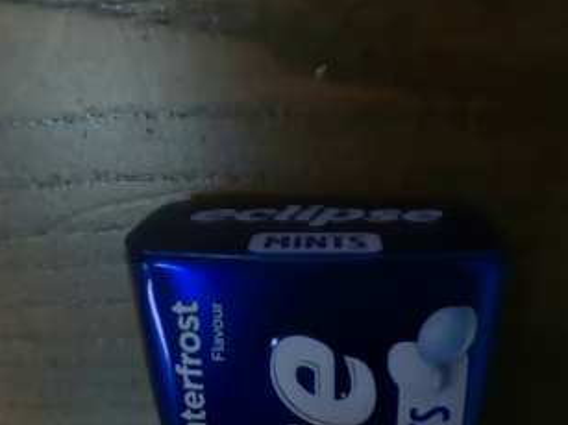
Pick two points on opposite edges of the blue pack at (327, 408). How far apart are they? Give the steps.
True size ≈ 3.3 cm
Opposite edges: (158, 408), (478, 408)
Apparent size = 478 − 158 = 320 px
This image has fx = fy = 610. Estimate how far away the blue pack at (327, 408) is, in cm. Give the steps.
Distance = focal length × true size / apparent size = 610 × 3.3 / 320 = 6.3 cm
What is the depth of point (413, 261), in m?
0.057
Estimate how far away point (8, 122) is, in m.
0.076
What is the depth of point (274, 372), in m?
0.061
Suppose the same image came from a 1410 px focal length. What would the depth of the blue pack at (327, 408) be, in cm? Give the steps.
Distance = focal length × true size / apparent size = 1410 × 3.3 / 320 = 14.5 cm
